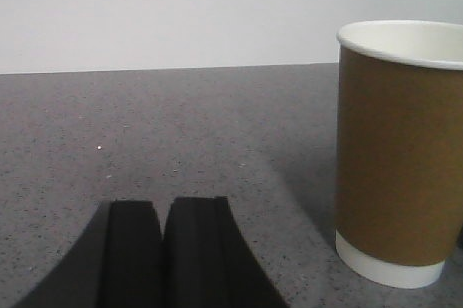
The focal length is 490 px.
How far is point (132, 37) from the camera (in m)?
0.631
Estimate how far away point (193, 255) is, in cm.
9.0
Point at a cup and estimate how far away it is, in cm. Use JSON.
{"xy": [415, 141], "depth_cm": 23.2}
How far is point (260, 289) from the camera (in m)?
0.083
